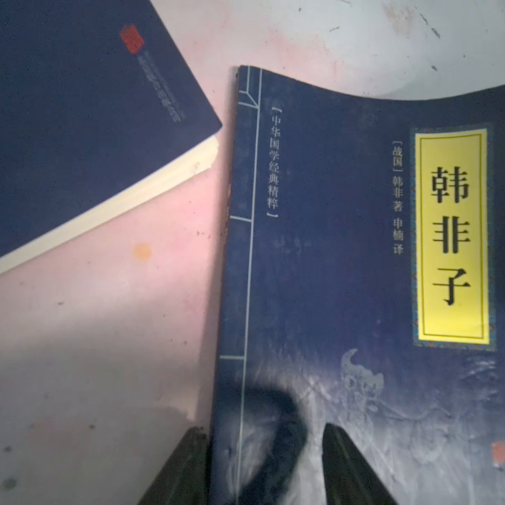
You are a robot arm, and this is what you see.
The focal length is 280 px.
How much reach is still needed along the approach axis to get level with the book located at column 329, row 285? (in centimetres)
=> 3.8
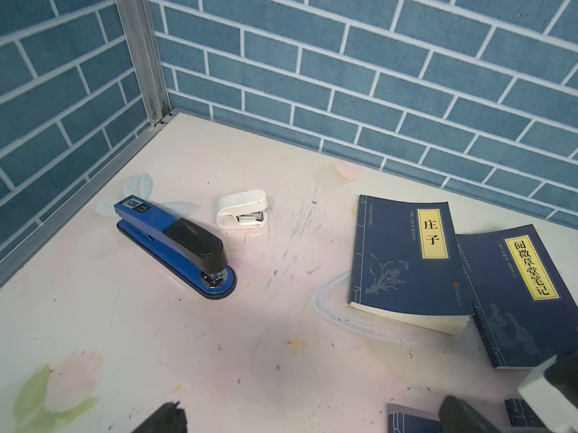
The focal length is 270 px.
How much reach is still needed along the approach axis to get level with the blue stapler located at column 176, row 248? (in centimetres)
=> 17.9
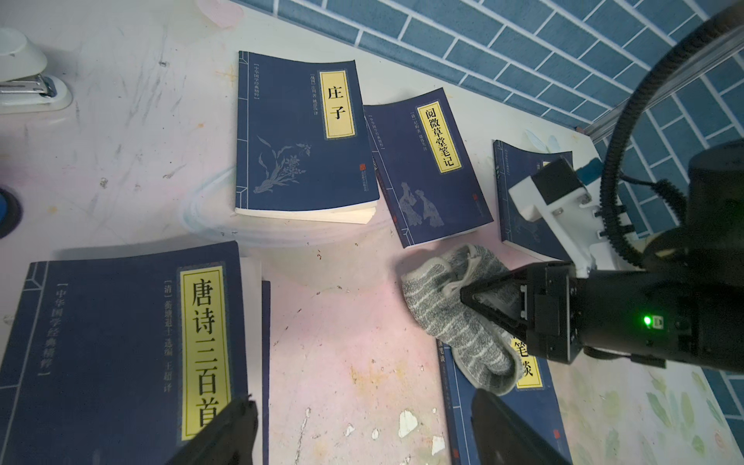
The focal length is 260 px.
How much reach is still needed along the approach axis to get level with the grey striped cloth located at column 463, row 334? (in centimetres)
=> 12.3
